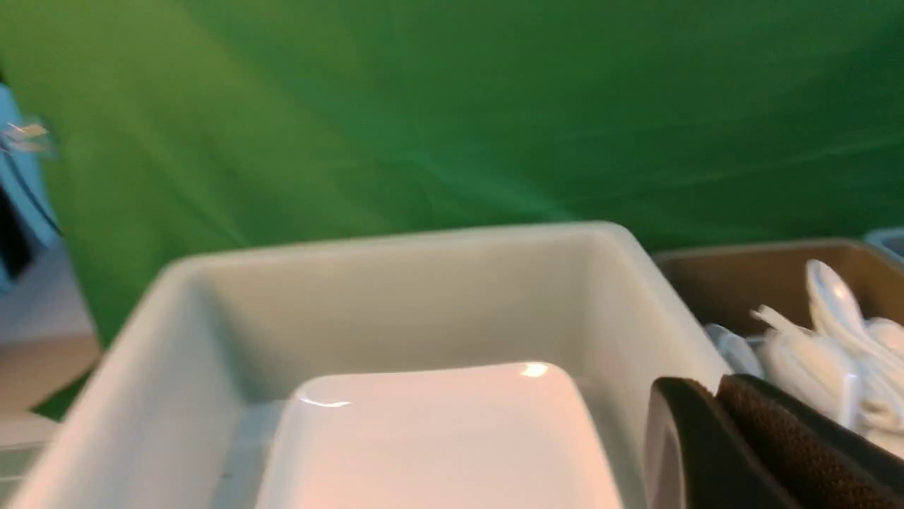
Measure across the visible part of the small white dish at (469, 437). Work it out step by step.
True size ~ 24.2 cm
Edges: (276, 435), (597, 435)
Size in the image = 597 - 276 = 321 px
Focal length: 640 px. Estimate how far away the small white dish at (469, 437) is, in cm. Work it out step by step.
Depth = focal length * true size / size in the image = 640 * 24.2 / 321 = 48.2 cm
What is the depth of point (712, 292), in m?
0.622
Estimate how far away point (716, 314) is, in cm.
62.9
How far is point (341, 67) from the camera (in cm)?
52.0
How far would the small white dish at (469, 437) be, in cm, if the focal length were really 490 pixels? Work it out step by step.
Depth = focal length * true size / size in the image = 490 * 24.2 / 321 = 36.9 cm
